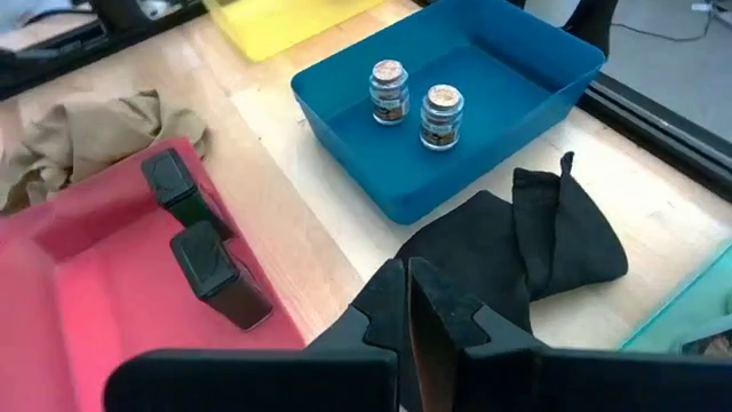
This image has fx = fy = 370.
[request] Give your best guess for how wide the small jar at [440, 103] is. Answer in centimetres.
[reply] 3.8 cm.
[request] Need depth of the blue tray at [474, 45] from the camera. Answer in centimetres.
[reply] 46.3 cm.
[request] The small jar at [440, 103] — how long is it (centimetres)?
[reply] 6.3 cm.
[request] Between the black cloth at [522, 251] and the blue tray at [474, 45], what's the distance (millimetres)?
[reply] 314 mm.
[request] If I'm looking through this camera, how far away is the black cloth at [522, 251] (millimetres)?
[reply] 258 mm.
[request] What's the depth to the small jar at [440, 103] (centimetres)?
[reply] 33.7 cm.
